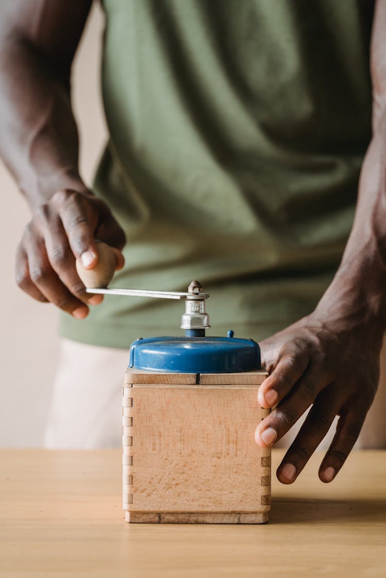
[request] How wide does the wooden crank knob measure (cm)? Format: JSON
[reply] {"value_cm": 3.3}
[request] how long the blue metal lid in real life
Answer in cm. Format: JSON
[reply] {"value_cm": 9.3}
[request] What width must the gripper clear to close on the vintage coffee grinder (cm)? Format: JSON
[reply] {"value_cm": 10.6}
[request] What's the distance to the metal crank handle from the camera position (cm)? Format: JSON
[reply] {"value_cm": 85.8}
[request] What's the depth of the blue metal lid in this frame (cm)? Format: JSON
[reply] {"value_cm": 78.5}
